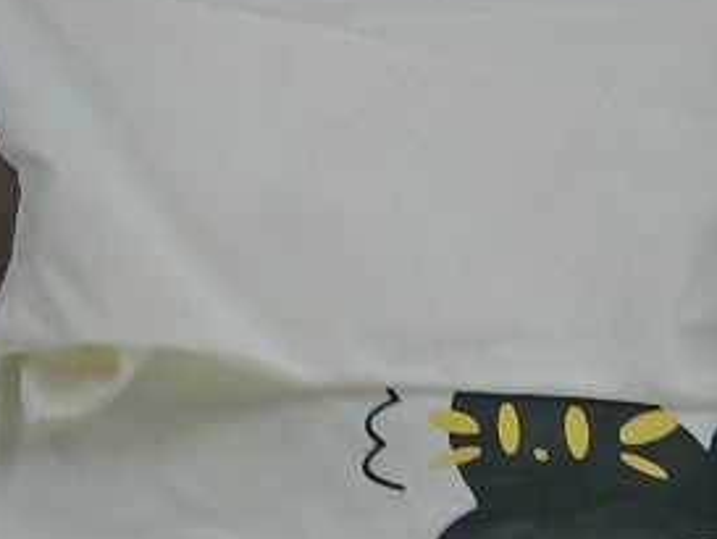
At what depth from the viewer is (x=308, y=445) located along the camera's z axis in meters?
0.47

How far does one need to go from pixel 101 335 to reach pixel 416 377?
0.12 metres

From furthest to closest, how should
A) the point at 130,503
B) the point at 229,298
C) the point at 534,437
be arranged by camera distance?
the point at 534,437 > the point at 229,298 > the point at 130,503

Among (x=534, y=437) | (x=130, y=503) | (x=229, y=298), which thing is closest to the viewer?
(x=130, y=503)

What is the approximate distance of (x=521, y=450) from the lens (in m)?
0.49

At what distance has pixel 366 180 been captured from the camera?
1.630ft

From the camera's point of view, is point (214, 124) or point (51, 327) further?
point (214, 124)

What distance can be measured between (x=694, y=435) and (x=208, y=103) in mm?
247

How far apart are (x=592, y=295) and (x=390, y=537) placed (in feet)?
0.45

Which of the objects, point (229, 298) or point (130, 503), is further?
point (229, 298)

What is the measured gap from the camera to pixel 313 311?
0.48 metres

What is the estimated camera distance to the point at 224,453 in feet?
1.49

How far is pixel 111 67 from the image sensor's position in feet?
1.54

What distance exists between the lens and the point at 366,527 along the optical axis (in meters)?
0.47

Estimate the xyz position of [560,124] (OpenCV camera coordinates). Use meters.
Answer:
(0.088, -0.063, 0.533)

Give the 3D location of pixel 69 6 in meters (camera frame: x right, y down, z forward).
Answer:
(-0.112, -0.102, 0.469)

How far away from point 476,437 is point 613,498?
0.212ft

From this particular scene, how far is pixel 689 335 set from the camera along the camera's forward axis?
53.3 centimetres

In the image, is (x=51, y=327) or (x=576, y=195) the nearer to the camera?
(x=51, y=327)

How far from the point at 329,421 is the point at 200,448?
5.1 centimetres

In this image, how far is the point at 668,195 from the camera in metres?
0.54

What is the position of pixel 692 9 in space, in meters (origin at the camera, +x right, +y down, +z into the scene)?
(0.155, -0.121, 0.567)

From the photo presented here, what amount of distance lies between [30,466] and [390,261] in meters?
0.16
